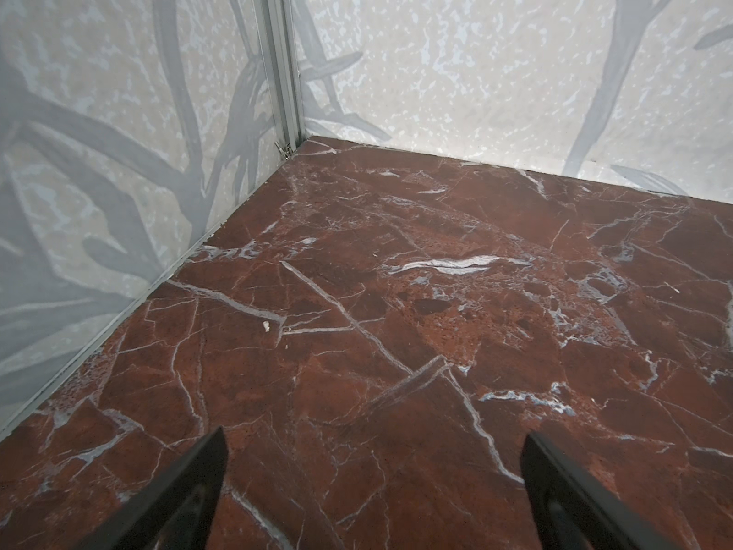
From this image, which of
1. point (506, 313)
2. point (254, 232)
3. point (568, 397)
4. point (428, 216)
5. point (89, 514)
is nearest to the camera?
point (89, 514)

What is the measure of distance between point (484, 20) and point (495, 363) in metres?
0.344

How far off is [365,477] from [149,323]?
0.582 ft

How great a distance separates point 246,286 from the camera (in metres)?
0.246

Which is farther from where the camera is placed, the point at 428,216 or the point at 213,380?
the point at 428,216

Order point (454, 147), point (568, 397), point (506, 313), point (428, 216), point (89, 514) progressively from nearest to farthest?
point (89, 514), point (568, 397), point (506, 313), point (428, 216), point (454, 147)

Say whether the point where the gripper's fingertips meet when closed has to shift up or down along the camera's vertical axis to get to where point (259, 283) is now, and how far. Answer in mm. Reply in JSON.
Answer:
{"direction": "up", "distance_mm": 44}

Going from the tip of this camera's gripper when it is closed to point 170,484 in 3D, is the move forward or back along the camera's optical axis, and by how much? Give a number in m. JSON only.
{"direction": "back", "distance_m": 0.023}

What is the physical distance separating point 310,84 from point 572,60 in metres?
0.320

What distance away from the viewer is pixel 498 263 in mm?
265

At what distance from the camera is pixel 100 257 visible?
0.862ft

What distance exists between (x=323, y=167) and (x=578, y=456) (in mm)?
341

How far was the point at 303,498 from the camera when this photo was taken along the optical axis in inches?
6.03

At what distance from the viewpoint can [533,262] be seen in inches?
10.50

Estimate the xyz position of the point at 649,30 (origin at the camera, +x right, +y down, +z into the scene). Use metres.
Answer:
(0.281, -0.227, 0.298)

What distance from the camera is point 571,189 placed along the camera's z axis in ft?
1.135

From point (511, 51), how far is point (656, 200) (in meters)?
0.224

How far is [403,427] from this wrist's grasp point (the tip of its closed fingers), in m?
0.088

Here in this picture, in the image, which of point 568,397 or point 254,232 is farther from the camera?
point 254,232

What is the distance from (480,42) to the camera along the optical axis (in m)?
0.345

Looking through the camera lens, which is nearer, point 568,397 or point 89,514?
point 89,514

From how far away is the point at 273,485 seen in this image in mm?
157

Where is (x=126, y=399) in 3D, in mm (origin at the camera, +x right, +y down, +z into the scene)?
(-142, 69, 186)

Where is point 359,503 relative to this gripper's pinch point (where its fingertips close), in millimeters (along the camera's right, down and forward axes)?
(-5, 55, 57)

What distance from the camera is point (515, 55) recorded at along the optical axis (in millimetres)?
342

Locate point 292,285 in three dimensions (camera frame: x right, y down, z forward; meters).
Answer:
(-0.058, 0.008, 0.246)

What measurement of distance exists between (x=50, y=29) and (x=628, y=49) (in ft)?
1.620
